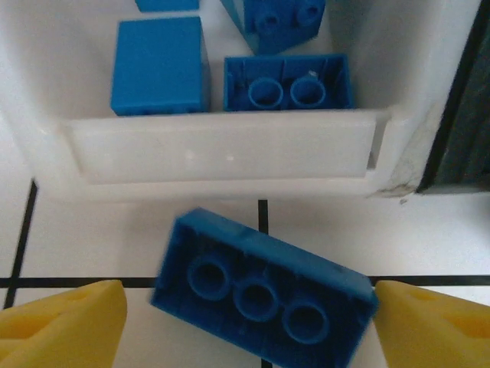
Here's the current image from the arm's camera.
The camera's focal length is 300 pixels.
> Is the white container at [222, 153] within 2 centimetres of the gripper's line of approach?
no
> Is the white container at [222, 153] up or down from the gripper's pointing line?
up
